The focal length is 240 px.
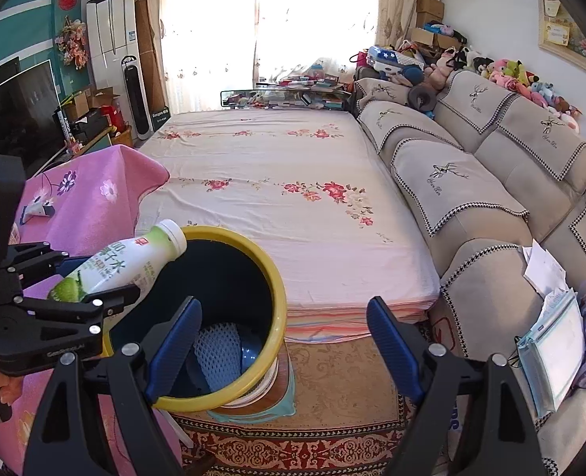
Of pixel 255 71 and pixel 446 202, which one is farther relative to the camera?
pixel 255 71

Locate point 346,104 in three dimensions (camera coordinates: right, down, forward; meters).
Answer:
(0.535, -1.295, 2.064)

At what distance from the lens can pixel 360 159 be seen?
1.415 metres

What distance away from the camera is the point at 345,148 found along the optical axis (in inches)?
59.32

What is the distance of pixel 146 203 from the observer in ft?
3.437

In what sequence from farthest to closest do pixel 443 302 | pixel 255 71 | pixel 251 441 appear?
pixel 255 71, pixel 443 302, pixel 251 441

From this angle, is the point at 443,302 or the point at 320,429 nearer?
the point at 320,429

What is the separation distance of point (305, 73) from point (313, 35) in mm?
458

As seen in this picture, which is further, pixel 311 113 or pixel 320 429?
pixel 311 113

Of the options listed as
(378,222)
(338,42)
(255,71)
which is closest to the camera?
(378,222)

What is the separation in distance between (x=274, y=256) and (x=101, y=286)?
0.730 meters

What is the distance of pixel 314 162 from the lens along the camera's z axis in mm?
1349

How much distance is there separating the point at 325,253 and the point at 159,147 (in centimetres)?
144.5

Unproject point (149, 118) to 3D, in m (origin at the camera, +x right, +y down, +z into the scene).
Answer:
(-1.461, -1.235, 1.948)

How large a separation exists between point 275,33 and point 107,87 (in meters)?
1.775

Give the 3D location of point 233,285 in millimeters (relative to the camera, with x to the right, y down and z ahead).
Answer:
(-89, 72, 354)

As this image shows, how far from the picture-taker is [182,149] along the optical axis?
1.450 metres

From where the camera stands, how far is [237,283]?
1.134 ft

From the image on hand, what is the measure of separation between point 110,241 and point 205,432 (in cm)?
71.0

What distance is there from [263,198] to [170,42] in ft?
7.671

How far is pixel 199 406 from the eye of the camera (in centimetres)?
16.1

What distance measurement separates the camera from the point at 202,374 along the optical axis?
1.134ft

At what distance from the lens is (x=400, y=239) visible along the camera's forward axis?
954 millimetres
